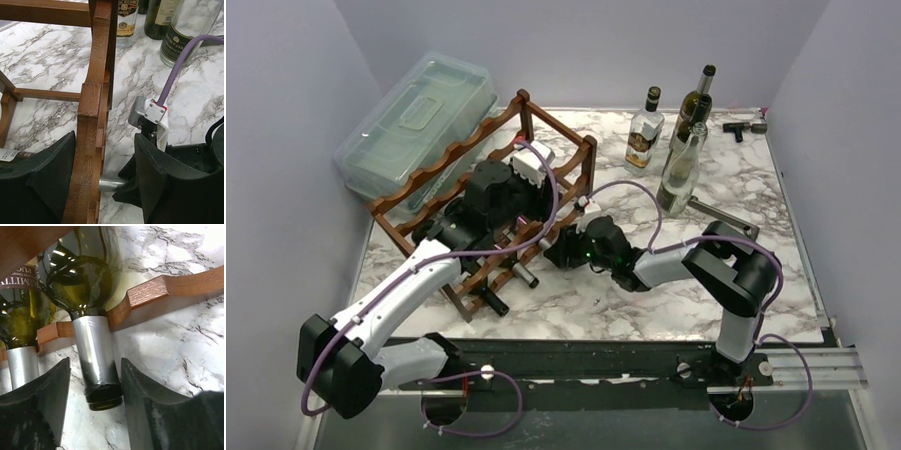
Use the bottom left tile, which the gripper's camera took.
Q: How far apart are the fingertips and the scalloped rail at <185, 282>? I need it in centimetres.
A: About 8.9 centimetres.
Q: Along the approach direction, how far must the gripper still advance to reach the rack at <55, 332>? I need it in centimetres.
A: About 2.7 centimetres.
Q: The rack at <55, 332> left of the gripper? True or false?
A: True.
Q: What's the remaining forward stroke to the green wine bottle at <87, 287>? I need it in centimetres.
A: About 3.7 centimetres.
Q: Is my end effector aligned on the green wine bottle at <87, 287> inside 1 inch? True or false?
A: False.
